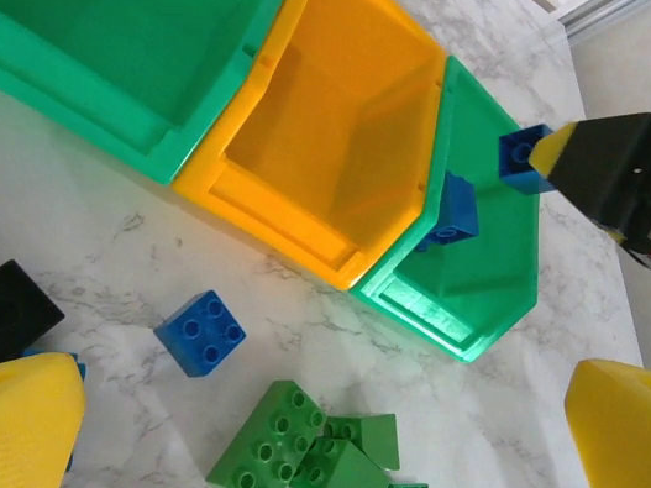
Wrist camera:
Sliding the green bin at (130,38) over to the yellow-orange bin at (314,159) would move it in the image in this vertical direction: down.
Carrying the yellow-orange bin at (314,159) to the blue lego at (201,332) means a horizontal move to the left in the frame.
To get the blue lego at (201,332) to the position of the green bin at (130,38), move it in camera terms 5.1 cm to the left, 16.1 cm up and 3.8 cm forward.
